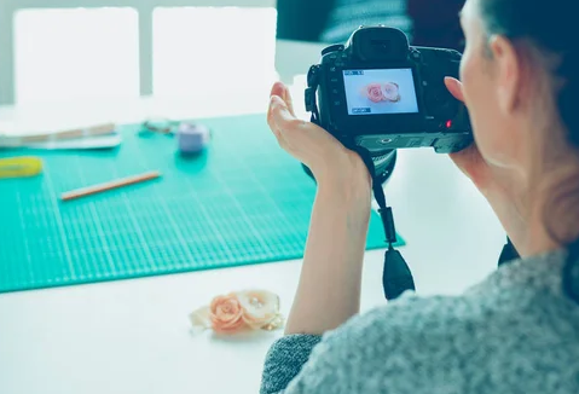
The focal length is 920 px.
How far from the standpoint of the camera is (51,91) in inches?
117

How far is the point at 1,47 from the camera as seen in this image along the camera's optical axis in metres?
2.52

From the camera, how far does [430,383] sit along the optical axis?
22.1 inches

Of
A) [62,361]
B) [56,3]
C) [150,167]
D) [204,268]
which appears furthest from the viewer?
[56,3]

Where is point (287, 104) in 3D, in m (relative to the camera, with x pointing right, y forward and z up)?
(0.00, 1.01, 0.10)

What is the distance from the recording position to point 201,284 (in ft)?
3.69

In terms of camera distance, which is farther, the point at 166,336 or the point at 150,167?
the point at 150,167

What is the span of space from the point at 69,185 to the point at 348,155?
597 mm

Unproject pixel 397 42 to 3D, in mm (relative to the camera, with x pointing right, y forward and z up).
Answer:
(115, 981, 165)

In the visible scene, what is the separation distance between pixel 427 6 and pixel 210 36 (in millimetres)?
1744

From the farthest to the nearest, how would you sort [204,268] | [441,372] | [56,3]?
[56,3] > [204,268] > [441,372]

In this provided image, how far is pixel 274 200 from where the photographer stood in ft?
4.49

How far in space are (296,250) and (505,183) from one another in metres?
0.37

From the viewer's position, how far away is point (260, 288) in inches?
44.1

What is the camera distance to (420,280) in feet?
3.80

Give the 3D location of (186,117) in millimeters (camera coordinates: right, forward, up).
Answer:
(-192, 1711, 148)

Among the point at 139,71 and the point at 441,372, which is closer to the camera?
the point at 441,372

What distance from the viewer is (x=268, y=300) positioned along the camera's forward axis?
107 cm

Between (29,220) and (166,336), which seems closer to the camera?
(166,336)

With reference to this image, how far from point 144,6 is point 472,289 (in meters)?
2.32

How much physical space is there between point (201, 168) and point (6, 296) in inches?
18.4

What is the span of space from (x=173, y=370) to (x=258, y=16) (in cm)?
241

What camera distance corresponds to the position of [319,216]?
0.87m
